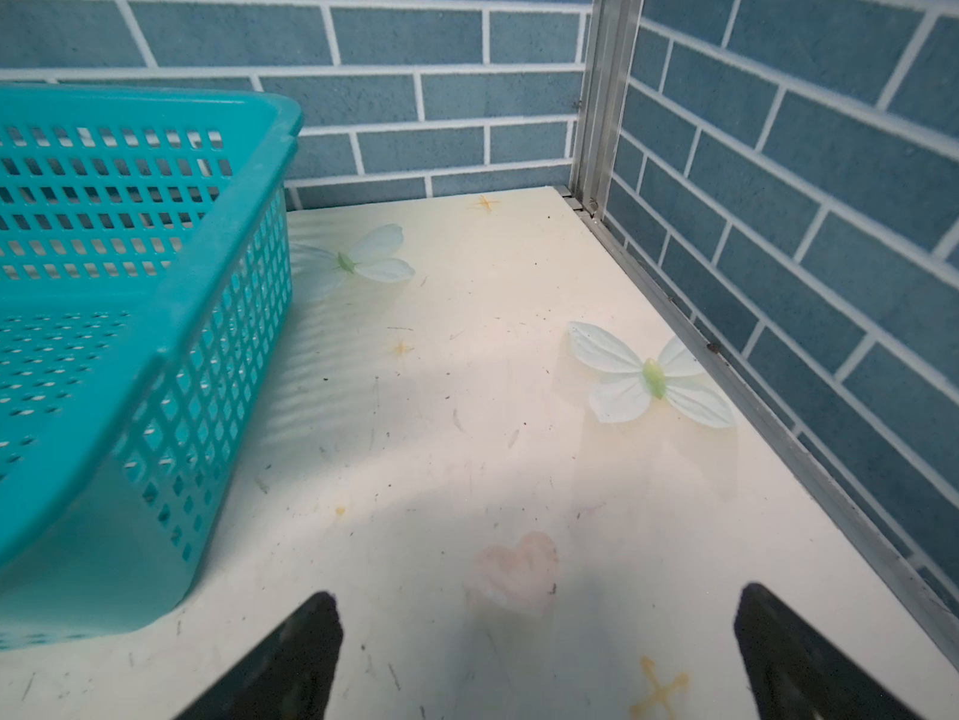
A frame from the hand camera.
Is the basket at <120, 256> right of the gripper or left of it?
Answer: left
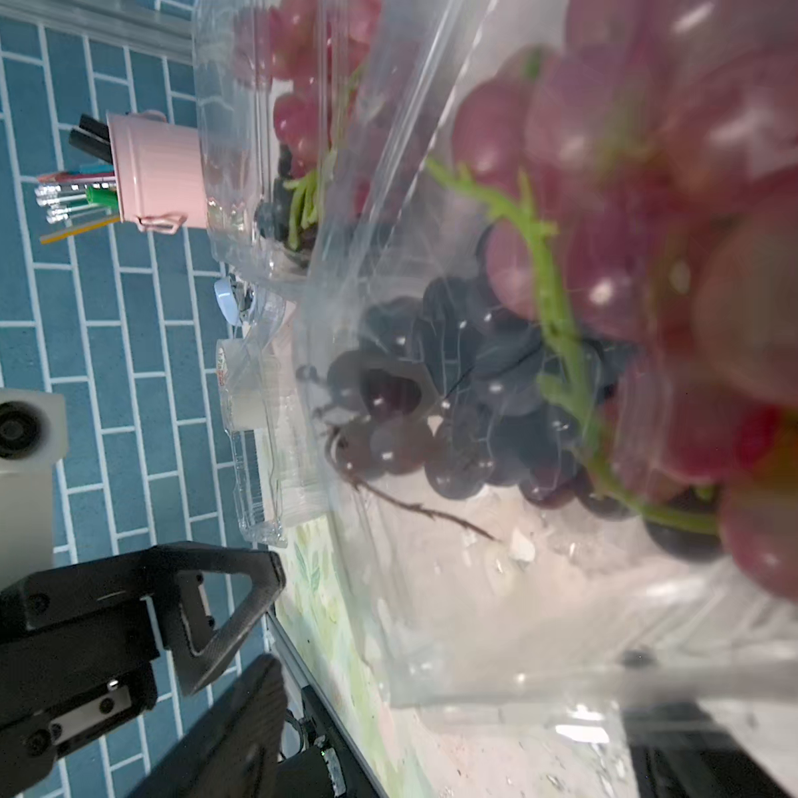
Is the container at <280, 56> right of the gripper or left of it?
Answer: left
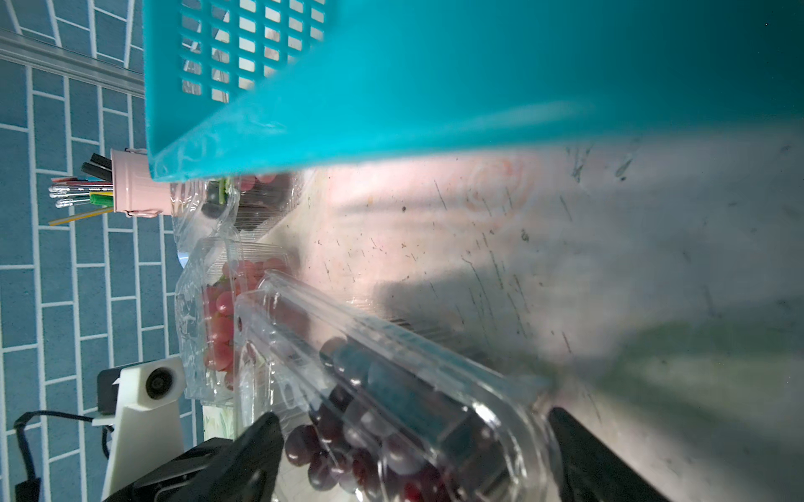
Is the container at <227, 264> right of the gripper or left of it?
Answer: left
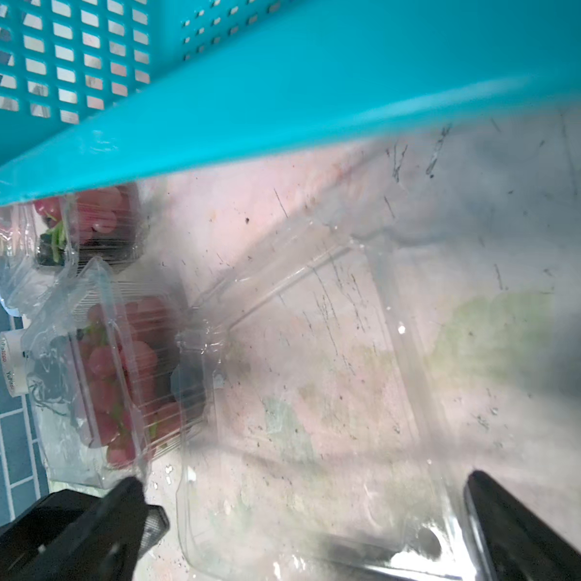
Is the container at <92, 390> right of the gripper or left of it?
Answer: left
